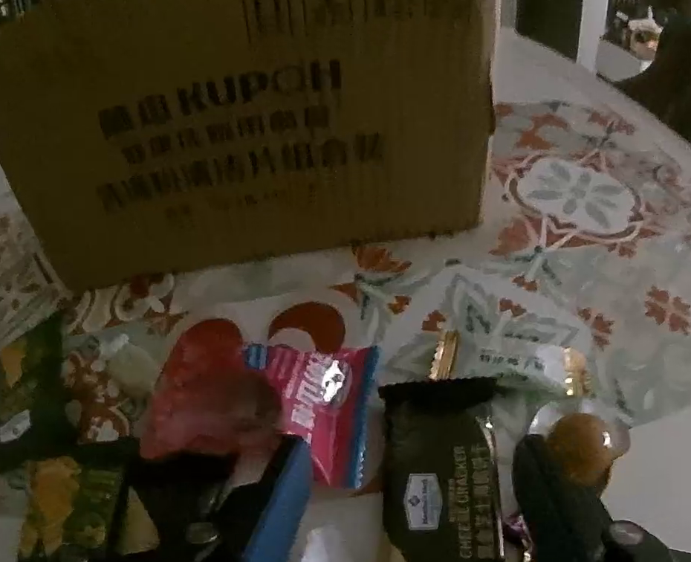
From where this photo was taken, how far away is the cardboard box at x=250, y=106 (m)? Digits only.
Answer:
0.169
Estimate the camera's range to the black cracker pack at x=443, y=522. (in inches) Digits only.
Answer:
4.6
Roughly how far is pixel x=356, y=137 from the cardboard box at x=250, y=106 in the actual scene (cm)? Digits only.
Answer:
4.5
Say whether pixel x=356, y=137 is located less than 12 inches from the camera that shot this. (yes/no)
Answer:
yes
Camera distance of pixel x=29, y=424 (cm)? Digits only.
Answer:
15.5
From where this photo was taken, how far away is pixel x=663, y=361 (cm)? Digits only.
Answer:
15.2
